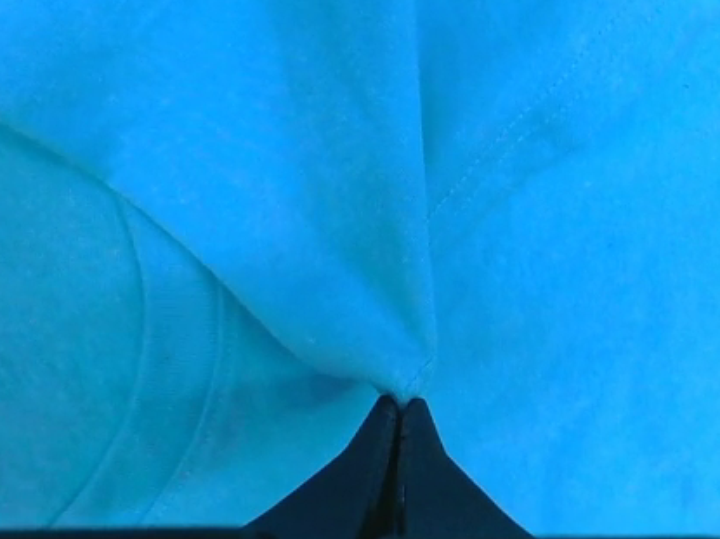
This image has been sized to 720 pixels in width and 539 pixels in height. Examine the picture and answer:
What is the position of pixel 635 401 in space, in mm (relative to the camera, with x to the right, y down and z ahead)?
(79, 38, 186)

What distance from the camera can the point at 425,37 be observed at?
143 millimetres

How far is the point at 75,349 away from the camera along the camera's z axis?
153 mm

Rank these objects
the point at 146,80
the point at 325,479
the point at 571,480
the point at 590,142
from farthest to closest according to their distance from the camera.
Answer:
the point at 571,480, the point at 590,142, the point at 146,80, the point at 325,479

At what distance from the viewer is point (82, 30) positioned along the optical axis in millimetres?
132

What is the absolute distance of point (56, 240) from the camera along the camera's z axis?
0.477 ft

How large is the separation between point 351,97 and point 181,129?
34mm

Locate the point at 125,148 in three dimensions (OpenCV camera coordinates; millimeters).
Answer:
(-45, -23, 139)

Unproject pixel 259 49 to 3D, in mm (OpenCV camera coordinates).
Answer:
(-19, -42, 138)

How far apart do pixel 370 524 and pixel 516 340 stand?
0.102m

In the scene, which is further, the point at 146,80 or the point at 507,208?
the point at 507,208

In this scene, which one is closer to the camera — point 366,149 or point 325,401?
point 366,149

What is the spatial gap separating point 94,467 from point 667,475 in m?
0.162

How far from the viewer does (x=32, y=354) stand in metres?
0.152

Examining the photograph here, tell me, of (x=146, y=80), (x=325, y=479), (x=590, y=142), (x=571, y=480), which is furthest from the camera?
(x=571, y=480)

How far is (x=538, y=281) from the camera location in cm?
16.9

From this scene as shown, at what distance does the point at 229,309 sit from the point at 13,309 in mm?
44

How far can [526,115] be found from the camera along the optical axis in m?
0.151

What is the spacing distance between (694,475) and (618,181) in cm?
10.2

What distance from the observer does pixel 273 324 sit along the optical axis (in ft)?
0.495

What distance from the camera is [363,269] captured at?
0.152 m

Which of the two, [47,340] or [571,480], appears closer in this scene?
[47,340]

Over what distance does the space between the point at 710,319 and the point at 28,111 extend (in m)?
0.172
